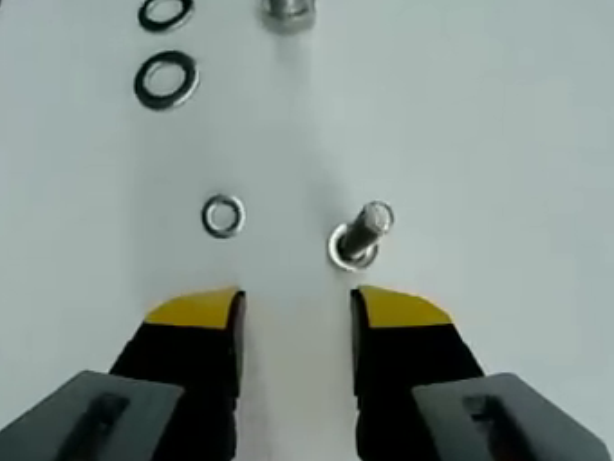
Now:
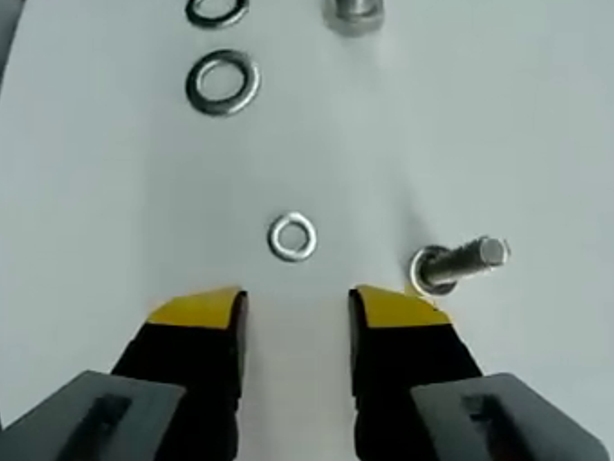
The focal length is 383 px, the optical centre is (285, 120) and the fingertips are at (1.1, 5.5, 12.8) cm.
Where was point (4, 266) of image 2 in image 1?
out of view
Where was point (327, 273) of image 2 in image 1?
[256, 249]
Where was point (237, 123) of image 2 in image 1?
[177, 116]
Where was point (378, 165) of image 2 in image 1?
[303, 150]
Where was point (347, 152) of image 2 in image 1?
[275, 139]
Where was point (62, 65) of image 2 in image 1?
[29, 69]
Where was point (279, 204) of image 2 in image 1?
[213, 185]
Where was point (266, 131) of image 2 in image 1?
[203, 122]
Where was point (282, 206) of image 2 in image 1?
[216, 188]
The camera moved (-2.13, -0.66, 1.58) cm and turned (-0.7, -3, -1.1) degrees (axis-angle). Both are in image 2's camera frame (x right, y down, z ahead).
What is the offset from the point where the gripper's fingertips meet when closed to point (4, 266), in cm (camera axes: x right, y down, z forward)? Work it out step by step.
Match in image 1: out of view, so can't triangulate
Estimated depth ≈ 14.3 cm
Right of the camera ≈ -14.1 cm
Down from the camera ≈ 7.3 cm
From the fingertips = (right, down, depth) − fingertips = (-14.1, 7.3, 14.3) − (1.1, 5.5, 12.8) = (-15.2, 1.8, 1.5) cm
Between the fingers? no
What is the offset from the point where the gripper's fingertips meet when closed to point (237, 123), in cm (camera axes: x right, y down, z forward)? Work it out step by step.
Match in image 1: (177, 116)
Lens distortion: small
Corrected for the turn = (177, 116) rotated by (0.7, 3, 1.1) degrees = (198, 110)
Parallax in x = 198 − 237 = -39 px
Pixels from centre = 198 − 285 = -87 px
Depth = (focal length × move right − pixels from centre × move ahead) / parallax = (383 × (-2.13) − (-87) × 1.58) / (-39) = (-815.79 − (-137.46)) / (-39) = -678.33 / (-39) = 17.4 cm
Right of the camera = (x − centre x) × depth / focal length = (237 − 285) × 17.4 / 383 = -2.2 cm
Down from the camera = (y − centre y) × depth / focal length = (123 − 120) × 17.4 / 383 = 0.1 cm
From the fingertips = (right, down, depth) − fingertips = (-2.2, 0.1, 17.4) − (1.1, 5.5, 12.8) = (-3.3, -5.4, 4.6) cm
Between the fingers? no
